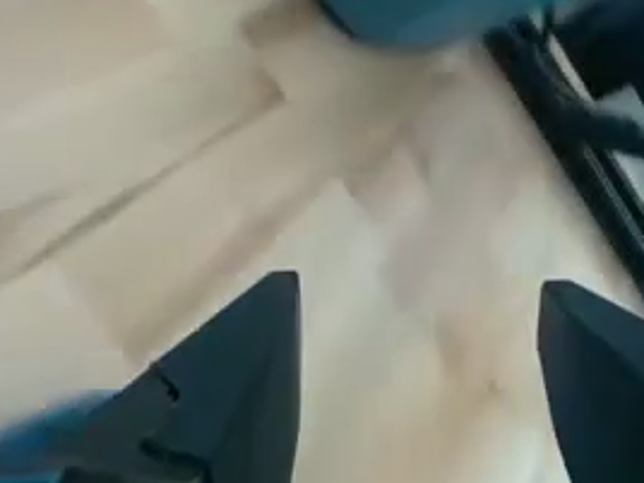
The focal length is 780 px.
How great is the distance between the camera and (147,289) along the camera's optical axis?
0.260 m

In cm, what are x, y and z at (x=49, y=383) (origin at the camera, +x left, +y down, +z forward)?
(7.5, 3.9, 22.3)

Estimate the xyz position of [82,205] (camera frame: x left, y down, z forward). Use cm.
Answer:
(7.6, -1.2, 25.3)

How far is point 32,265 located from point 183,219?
64mm

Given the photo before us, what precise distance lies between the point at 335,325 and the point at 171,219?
8.5cm

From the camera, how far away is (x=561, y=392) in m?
0.097

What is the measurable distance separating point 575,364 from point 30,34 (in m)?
0.229

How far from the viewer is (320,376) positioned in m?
0.306

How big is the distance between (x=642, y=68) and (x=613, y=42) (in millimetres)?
44

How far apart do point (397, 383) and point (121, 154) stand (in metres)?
0.153

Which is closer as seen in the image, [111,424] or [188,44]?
[111,424]

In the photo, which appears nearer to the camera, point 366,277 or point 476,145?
point 366,277

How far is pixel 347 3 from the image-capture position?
1.318 ft

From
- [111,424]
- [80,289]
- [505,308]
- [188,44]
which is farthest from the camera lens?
[505,308]

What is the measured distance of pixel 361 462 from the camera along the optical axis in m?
0.304

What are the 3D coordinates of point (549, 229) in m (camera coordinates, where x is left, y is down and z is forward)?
(-0.157, -0.008, 0.531)

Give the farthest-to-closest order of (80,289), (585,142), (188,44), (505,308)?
(585,142) → (505,308) → (188,44) → (80,289)

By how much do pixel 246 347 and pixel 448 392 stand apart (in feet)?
0.973

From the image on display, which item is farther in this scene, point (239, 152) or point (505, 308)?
point (505, 308)

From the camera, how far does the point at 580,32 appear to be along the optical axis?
2.887 ft

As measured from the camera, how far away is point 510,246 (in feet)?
1.558

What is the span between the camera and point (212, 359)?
7.9cm

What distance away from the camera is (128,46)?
0.295m
